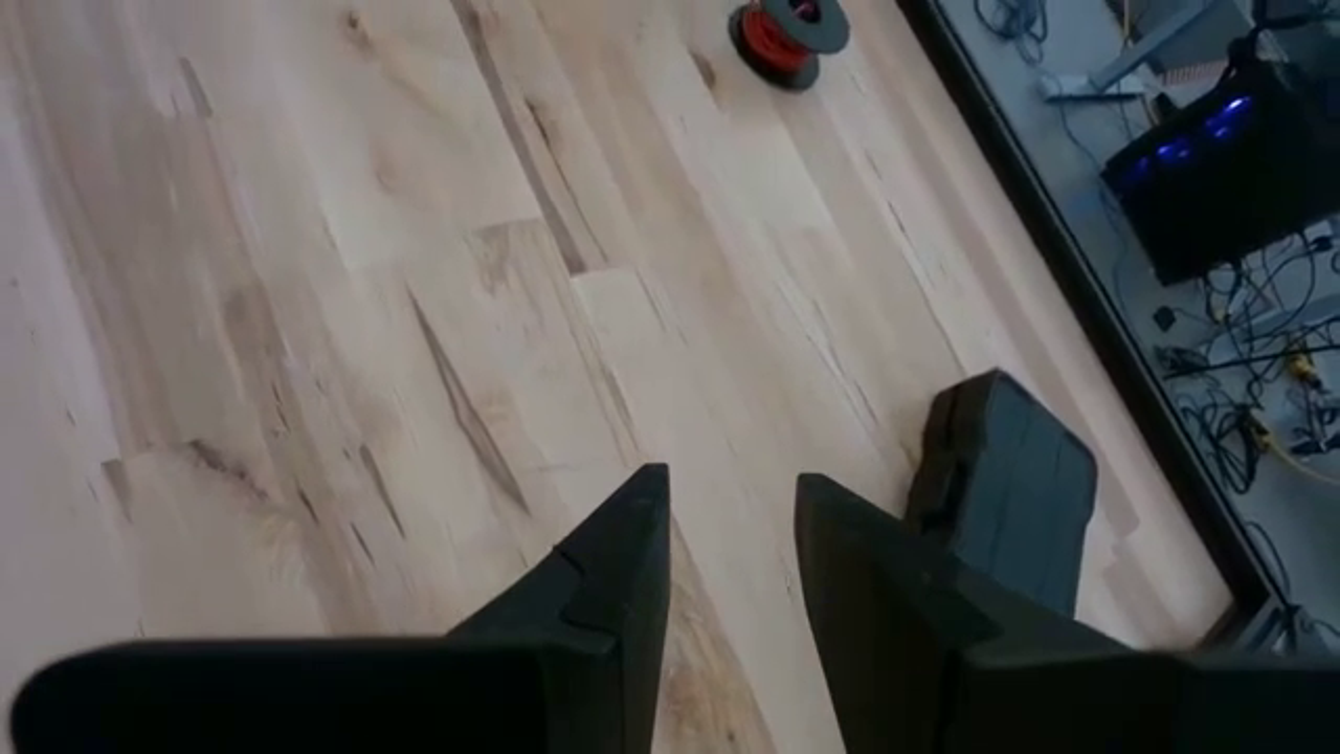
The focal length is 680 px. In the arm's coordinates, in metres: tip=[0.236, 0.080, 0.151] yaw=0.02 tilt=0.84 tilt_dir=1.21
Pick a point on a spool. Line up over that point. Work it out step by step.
Spool: pixel (788, 42)
Spot straight below the gripper: (529, 594)
Error right in the picture ≈ 0.122 m
Error up in the picture ≈ 0.317 m
Picture right, in the arm's axes = (cos(yaw), sin(yaw)) = (cos(0.02), sin(0.02)) = (1.000, 0.020)
Picture up, in the arm's axes = (-sin(yaw), cos(yaw)) = (-0.020, 1.000)
Move = error right × picture right + error up × picture up = 0.122 × (1.000, 0.020) + 0.317 × (-0.020, 1.000) = (0.116, 0.319) m
Goal = tip + move = (0.236, 0.080) + (0.116, 0.319) = (0.352, 0.399) m
Length of the move = √(0.116² + 0.319²) = 0.339 m
Lined up before moving (within 0.02 m)? 0.339 ≥ 0.02, so no
